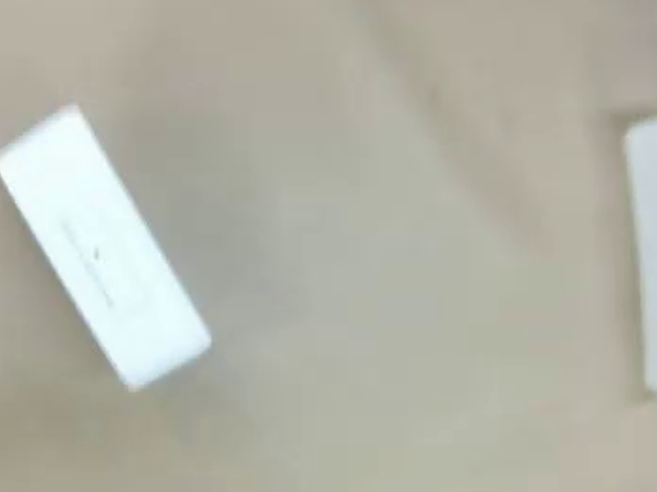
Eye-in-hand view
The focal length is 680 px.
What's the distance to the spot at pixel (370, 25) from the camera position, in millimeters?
426 mm
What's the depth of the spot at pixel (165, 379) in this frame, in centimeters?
38.9 cm
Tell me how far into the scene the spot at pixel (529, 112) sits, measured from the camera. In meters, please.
0.459 m
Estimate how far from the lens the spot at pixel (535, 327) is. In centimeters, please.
46.2 cm
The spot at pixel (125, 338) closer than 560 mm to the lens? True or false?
true
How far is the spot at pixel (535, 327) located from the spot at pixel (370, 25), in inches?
9.0 in
